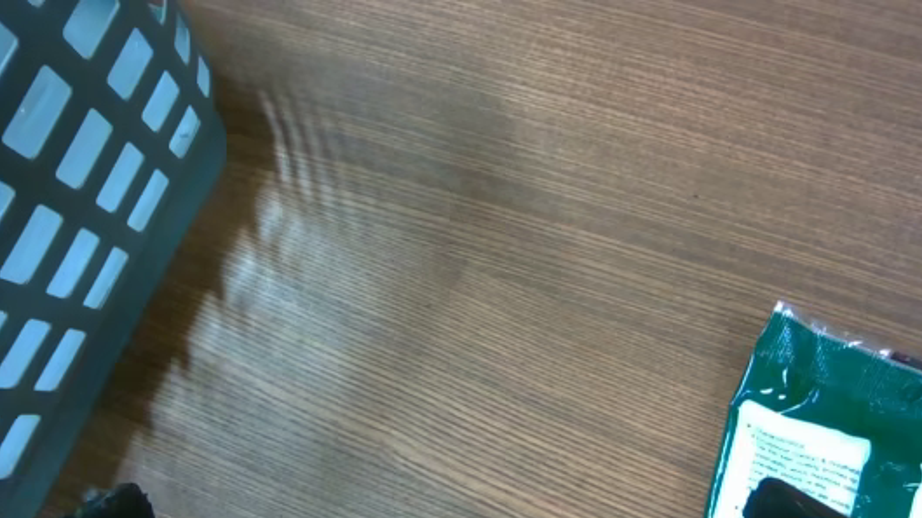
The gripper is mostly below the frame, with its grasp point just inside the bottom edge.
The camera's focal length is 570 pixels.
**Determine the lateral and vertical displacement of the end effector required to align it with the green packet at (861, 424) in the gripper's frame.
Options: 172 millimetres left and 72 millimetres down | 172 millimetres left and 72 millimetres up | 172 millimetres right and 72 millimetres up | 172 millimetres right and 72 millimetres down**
172 millimetres right and 72 millimetres down

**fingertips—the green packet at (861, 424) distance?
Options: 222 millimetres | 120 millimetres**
222 millimetres

